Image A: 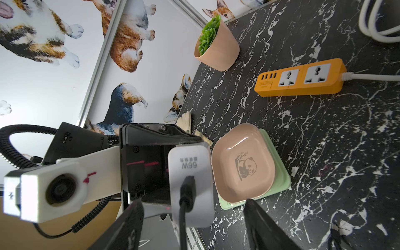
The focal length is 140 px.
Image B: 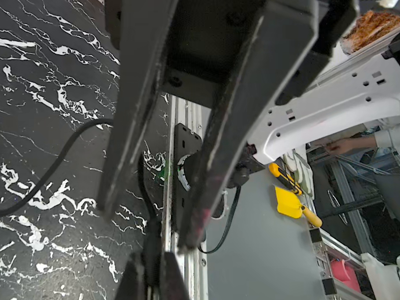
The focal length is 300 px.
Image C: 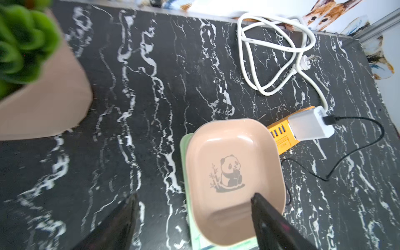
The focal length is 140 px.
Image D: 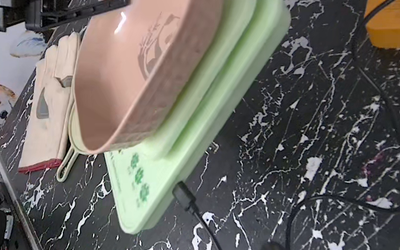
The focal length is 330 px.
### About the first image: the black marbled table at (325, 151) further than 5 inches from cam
Yes

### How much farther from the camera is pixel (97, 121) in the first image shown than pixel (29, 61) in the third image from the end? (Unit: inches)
13.1 inches

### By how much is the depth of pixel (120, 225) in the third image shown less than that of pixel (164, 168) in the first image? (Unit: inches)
4.2 inches

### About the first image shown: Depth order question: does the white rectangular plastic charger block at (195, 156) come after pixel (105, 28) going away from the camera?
No

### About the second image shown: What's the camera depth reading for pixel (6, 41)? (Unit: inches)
13.7 inches

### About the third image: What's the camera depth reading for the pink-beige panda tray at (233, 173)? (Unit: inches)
8.8 inches

